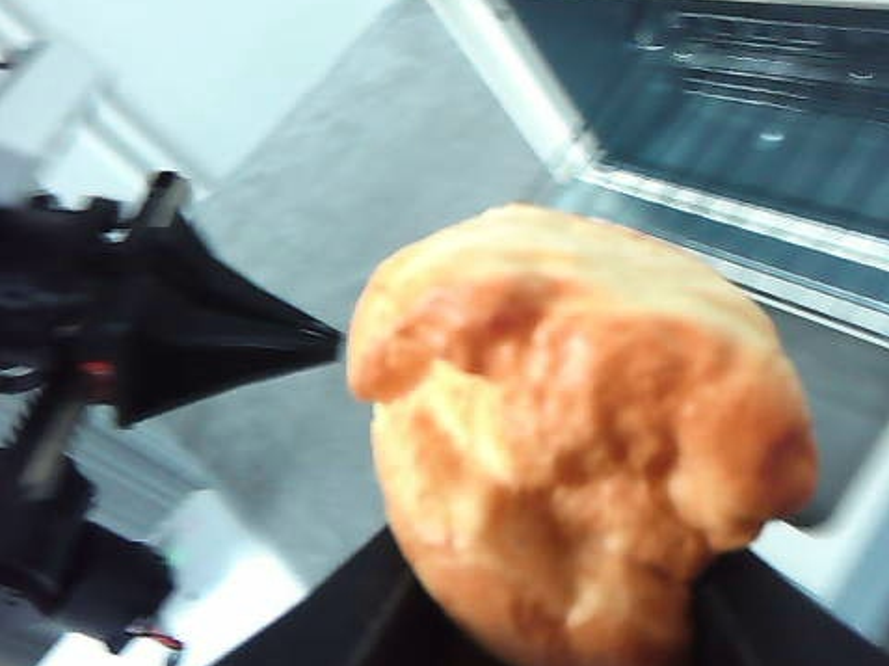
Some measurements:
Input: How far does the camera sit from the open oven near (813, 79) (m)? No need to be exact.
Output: 0.48 m
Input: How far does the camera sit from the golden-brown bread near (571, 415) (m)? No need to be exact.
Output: 0.08 m
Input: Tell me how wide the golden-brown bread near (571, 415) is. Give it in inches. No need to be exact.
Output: 2 in
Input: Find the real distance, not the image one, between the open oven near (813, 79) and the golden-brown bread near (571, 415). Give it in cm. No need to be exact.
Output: 45 cm
